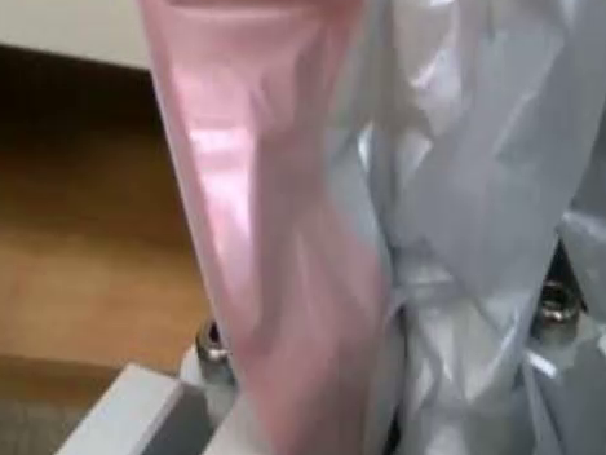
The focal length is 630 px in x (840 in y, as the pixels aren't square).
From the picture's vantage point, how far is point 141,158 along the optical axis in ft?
1.983

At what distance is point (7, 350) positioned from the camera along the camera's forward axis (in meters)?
0.498

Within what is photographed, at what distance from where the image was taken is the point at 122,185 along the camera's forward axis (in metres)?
0.585

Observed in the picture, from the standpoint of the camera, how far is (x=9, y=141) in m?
0.592

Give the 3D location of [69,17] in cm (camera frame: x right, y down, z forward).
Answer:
(-11.1, -7.6, 30.8)

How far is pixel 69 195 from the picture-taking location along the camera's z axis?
0.572m

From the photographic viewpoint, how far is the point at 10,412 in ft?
1.752

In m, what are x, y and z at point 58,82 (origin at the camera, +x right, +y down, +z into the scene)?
(-0.239, -0.109, 0.639)

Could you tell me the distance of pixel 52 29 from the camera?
31.3 cm

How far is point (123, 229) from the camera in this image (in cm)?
56.4

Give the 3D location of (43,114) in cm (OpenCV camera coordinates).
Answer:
(-24.3, -8.1, 61.4)

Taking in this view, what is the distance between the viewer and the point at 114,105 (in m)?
0.633
